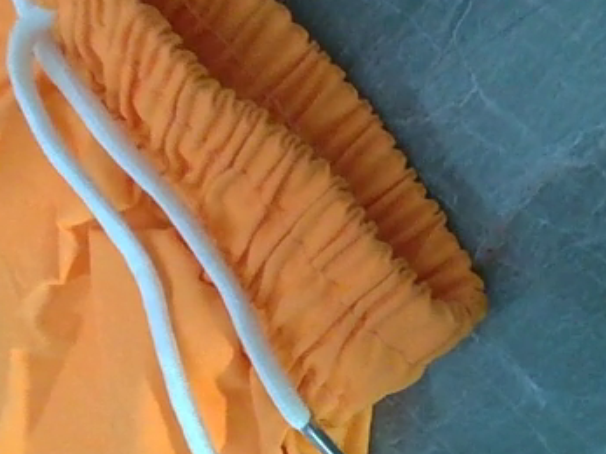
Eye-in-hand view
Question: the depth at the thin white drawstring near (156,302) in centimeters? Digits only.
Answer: 13.9

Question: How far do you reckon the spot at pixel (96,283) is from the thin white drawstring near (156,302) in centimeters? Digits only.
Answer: 2.7

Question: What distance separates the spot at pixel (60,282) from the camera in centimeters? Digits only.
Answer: 18.0

